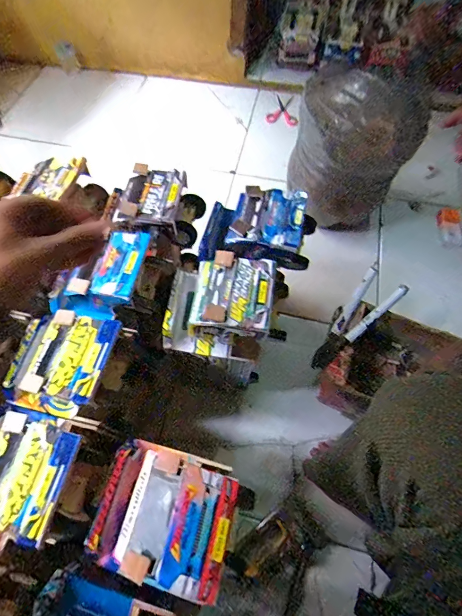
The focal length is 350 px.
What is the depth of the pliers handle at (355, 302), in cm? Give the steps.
Edge pixels: (376, 261), (335, 335)
Real size ~ 14.7 cm
Size in pixels = sqrt((376 - 335)**2 + (335 - 261)**2) = 85 px
Depth = focal length * real size / size in pixels = 350 * 14.7 / 85 = 60.5 cm
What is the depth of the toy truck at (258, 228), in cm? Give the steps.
Edge pixels: (204, 229), (315, 229)
Real size ~ 17.2 cm
Size in pixels = 315 - 204 = 111 px
Depth = focal length * real size / size in pixels = 350 * 17.2 / 111 = 54.2 cm
